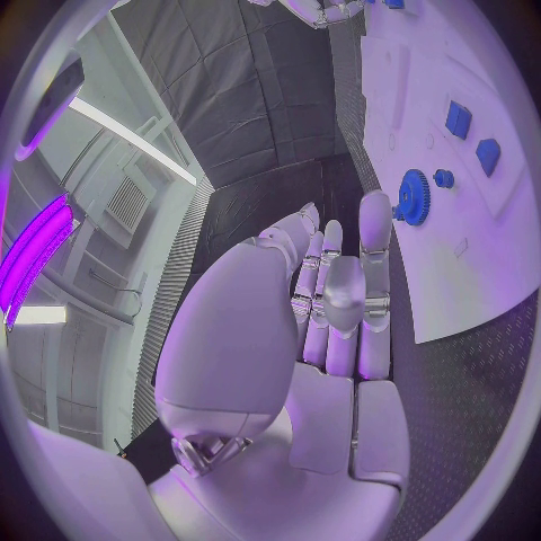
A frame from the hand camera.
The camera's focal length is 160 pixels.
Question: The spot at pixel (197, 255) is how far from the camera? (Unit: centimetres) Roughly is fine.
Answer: 109 cm

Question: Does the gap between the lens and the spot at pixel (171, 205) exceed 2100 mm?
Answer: no

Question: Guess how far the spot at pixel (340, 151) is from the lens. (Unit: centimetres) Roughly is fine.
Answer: 98 cm

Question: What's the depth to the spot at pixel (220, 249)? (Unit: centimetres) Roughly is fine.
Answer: 103 cm

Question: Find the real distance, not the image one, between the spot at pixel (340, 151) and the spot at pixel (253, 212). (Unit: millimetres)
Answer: 786 mm

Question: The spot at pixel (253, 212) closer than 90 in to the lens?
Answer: yes

